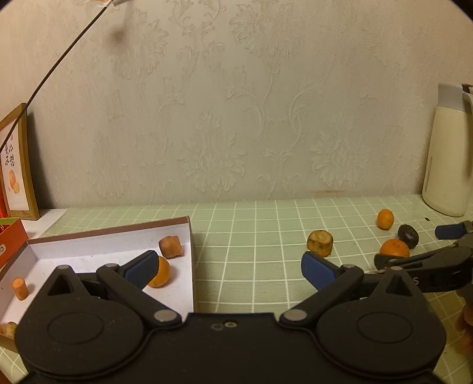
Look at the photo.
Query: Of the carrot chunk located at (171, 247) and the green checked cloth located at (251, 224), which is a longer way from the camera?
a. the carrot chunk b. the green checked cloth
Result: b
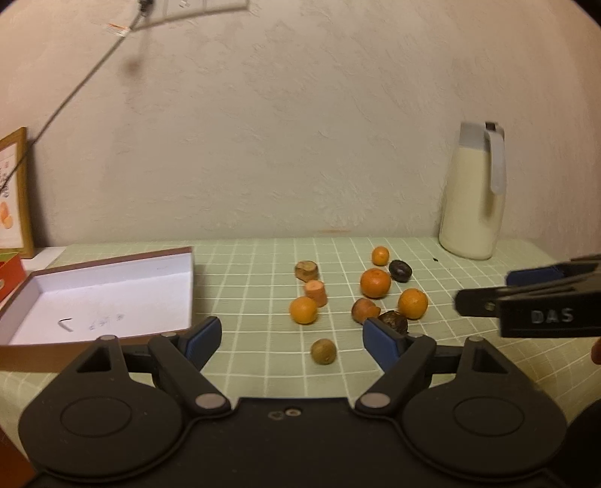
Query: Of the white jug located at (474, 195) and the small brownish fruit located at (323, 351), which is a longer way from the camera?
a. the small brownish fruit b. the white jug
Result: b
